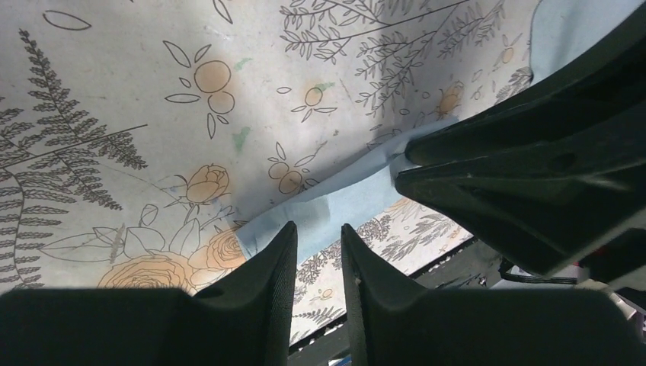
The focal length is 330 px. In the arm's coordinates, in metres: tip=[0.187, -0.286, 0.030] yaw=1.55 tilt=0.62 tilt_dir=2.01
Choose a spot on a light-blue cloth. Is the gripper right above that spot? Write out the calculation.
Light-blue cloth: pixel (346, 200)
Going straight down, the gripper lands at: (302, 209)
Offset right in the image ≈ 0.023 m
Offset up in the image ≈ -0.001 m
Image right, in the arm's axes = (cos(yaw), sin(yaw)) = (cos(1.55), sin(1.55)) = (0.021, 1.000)
Image up, in the arm's axes = (-sin(yaw), cos(yaw)) = (-1.000, 0.021)
Move = offset right · image right + offset up · image up = 0.023 · (0.021, 1.000) + (-0.001) · (-1.000, 0.021) = (0.001, 0.023) m
New position = tip + move = (0.187, -0.286) + (0.001, 0.023) = (0.188, -0.263) m
Length of the move = √(0.001² + 0.023²) = 0.023 m
Lined up (within 0.02 m)? 0.023 ≥ 0.02, so no
